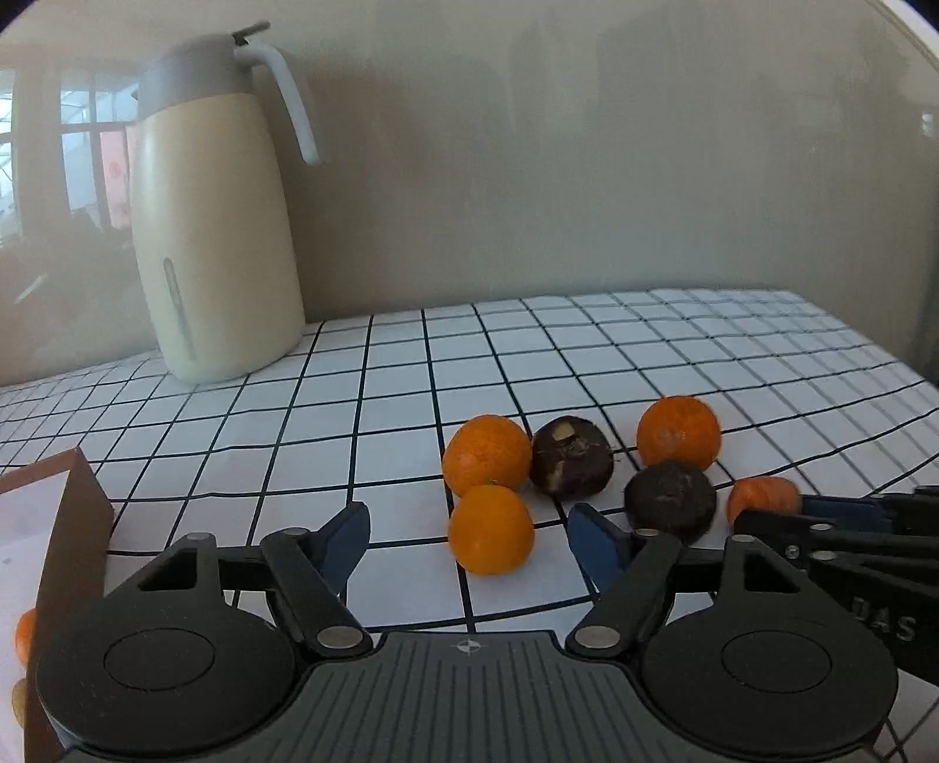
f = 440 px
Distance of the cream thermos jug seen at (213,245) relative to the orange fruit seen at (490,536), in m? 0.266 metres
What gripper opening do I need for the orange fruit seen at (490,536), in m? 0.031 metres
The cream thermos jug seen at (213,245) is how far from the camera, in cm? 25.4 centimetres
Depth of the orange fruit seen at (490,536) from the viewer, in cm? 14.9 centimetres
